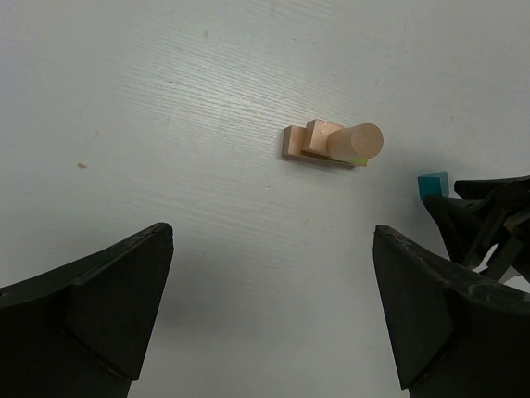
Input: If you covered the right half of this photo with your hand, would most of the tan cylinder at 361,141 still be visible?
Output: no
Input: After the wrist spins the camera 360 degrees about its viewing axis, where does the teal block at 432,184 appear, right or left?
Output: right
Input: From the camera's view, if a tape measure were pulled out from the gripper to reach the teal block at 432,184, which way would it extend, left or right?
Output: right
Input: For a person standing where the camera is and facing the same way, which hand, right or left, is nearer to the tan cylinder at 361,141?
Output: right
